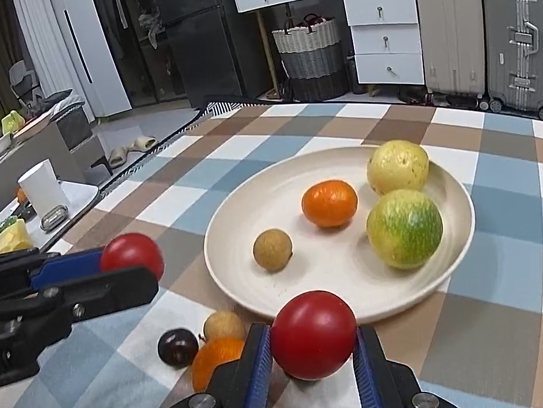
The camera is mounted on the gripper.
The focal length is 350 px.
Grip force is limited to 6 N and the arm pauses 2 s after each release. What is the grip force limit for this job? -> 6 N
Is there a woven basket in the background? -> Yes, a woven basket stands on the floor in the background.
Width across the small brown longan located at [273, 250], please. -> 2.9 centimetres
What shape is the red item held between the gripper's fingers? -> Round, like a ball
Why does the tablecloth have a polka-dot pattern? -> The tablecloth isn't polka-dotted; it has a checked pattern.
